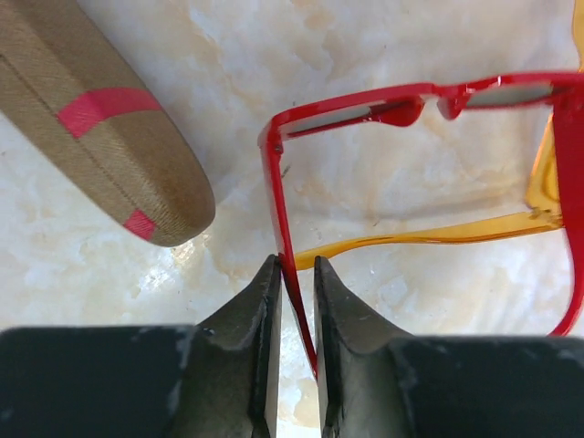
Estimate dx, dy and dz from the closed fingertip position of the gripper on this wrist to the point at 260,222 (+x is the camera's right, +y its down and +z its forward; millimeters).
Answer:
(-19, -18, 33)

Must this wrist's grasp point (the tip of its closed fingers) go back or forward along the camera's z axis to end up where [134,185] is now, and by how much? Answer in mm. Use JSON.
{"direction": "back", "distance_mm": 36}

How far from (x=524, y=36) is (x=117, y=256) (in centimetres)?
24.0

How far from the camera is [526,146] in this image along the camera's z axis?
0.20 metres

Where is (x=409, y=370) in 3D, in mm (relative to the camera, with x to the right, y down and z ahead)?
(10, 14, 32)

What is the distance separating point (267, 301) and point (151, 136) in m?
0.07

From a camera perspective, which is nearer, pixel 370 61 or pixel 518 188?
pixel 370 61

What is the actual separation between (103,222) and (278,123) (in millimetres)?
97

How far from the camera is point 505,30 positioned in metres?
0.19

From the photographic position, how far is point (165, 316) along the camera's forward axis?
18.3 cm

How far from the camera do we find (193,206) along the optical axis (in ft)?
0.43

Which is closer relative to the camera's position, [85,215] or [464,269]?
[85,215]

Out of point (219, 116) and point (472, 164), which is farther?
point (472, 164)

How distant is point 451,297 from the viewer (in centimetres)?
20.5

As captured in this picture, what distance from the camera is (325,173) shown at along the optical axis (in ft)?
0.60

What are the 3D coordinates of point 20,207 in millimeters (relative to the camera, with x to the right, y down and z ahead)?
(-129, -6, 165)

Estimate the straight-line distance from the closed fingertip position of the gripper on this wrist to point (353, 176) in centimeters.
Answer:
6.2

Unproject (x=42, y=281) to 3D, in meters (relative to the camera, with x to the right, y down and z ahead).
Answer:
(-0.123, 0.030, 0.171)

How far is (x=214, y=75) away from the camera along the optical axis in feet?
0.55

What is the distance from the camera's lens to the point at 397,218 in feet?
0.63

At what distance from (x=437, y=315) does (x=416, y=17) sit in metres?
0.16

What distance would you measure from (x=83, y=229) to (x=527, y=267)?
0.803 feet

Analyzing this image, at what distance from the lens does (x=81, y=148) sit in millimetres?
108

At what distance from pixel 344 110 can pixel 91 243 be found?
0.448 feet

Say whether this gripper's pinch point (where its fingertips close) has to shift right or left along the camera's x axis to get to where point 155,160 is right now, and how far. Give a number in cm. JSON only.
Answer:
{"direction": "left", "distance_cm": 4.8}
